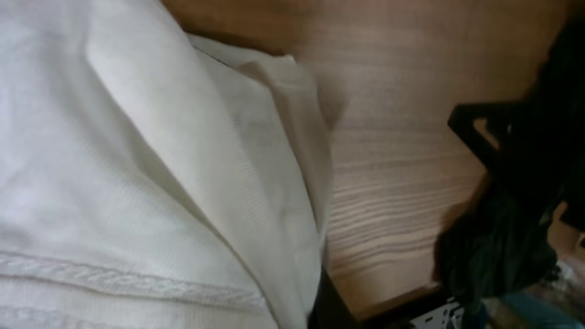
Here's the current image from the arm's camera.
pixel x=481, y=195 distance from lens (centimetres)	42.8
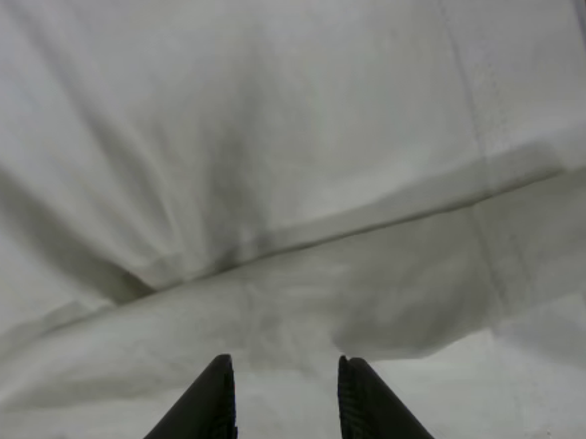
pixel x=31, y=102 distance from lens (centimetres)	15.8
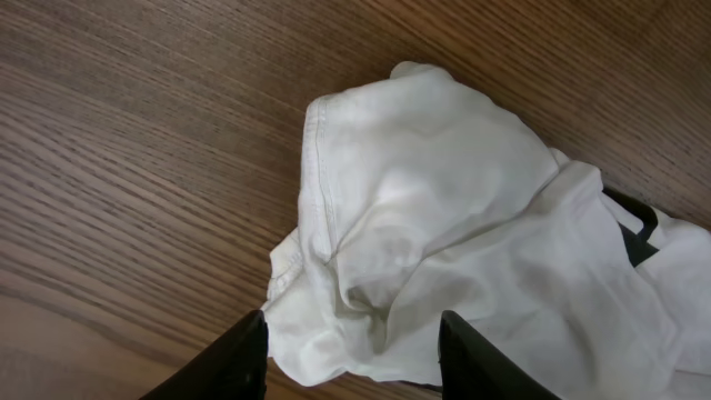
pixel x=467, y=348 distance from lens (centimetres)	7.1
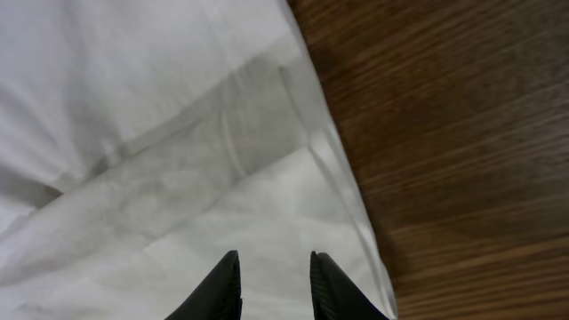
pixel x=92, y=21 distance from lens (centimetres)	10.8
